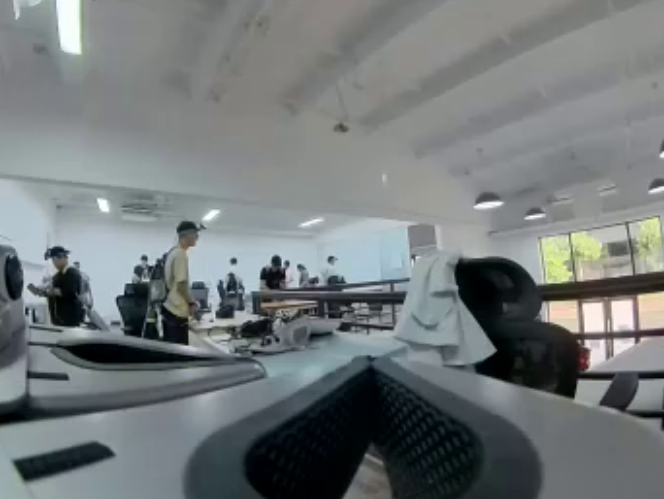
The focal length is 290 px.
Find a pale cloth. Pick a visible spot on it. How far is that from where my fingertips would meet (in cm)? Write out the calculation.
Where the fingertips would meet: pixel (353, 355), depth ≈ 10.7 cm
Pale cloth: pixel (435, 309), depth ≈ 66.6 cm
Forward = object depth - fingertip depth = 66.6 - 10.7 = 55.9 cm
Right of the fingertips ≈ 16.0 cm
Down from the fingertips ≈ 16.4 cm
Distance = √(forward² + right² + down²) = √(55.9² + 16.0² + 16.4²) = 60.4 cm
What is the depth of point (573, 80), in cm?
398.4
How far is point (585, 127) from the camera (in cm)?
491.9
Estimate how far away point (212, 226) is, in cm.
612.0
